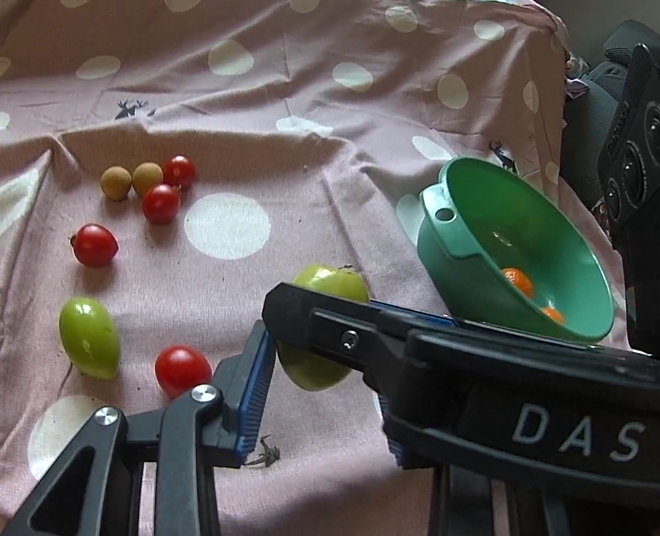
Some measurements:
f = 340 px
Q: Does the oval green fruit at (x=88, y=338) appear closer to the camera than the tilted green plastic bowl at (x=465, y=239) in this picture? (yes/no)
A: Yes.
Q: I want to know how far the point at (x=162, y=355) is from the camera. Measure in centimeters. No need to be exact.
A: About 15 cm from the camera.
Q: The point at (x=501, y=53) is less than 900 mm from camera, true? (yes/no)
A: Yes.
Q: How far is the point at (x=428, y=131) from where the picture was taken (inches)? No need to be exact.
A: The depth is 20 in.
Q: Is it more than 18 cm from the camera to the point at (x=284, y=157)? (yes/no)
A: Yes.
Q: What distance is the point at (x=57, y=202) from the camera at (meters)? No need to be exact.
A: Depth: 0.20 m.
